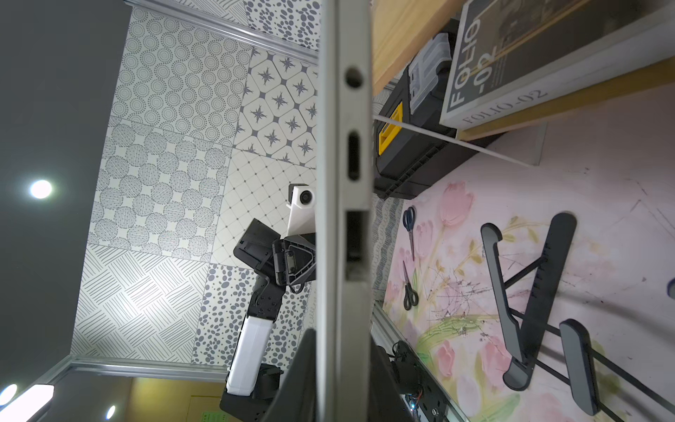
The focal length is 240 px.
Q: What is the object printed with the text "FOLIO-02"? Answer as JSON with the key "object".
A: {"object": "book"}
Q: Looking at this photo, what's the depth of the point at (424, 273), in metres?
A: 0.645
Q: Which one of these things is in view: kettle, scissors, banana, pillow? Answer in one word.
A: Scissors
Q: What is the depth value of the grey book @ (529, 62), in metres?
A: 0.225
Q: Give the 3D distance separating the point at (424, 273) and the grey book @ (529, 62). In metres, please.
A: 0.517
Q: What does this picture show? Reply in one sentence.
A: A sideways view of a table with a pink floral covering, holding scissors, dark bar-shaped parts, a black case and a book, with a black-and-white robot arm and grey-and-white patterned panels beyond.
